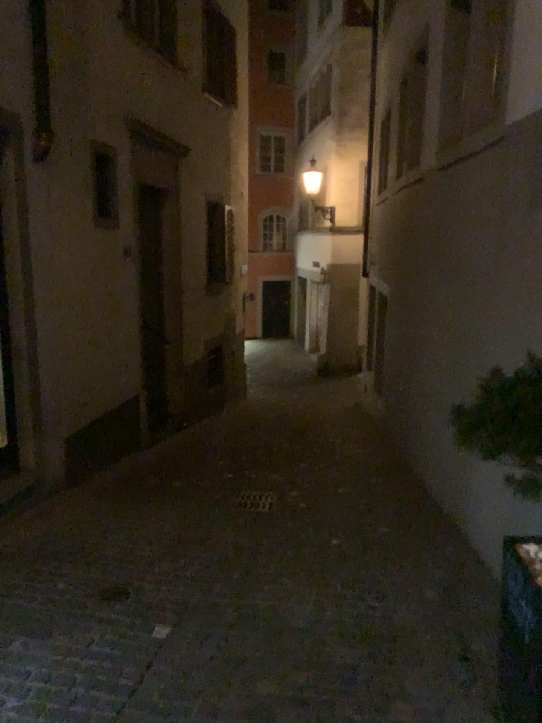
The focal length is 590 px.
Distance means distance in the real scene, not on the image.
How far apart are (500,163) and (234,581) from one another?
308 centimetres

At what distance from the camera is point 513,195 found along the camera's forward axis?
142 inches

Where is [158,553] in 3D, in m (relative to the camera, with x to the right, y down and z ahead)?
(-0.75, 1.33, 3.97)

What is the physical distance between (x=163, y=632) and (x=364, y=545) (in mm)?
1709

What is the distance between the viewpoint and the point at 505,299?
370 centimetres

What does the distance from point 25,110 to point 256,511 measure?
352cm

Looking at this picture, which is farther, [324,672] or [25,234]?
[25,234]

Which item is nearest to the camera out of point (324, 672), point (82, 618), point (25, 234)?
point (324, 672)

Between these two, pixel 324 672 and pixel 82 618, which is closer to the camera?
pixel 324 672

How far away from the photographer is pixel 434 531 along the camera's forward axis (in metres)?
4.55

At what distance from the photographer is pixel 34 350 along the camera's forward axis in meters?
4.69

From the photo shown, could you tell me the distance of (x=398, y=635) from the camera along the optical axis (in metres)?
3.04

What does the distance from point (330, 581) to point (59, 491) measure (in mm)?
2526

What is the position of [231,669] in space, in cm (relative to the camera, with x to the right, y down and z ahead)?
(-18, 145, 273)

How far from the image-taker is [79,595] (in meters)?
3.33

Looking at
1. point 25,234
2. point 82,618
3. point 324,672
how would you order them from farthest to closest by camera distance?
point 25,234, point 82,618, point 324,672

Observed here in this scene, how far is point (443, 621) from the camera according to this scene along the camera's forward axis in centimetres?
319

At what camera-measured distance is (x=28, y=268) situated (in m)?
4.55

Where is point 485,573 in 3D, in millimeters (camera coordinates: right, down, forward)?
(1350, 1375, 3721)

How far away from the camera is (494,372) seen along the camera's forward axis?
2100mm

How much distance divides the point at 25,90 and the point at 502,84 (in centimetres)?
326

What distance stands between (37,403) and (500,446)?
389cm
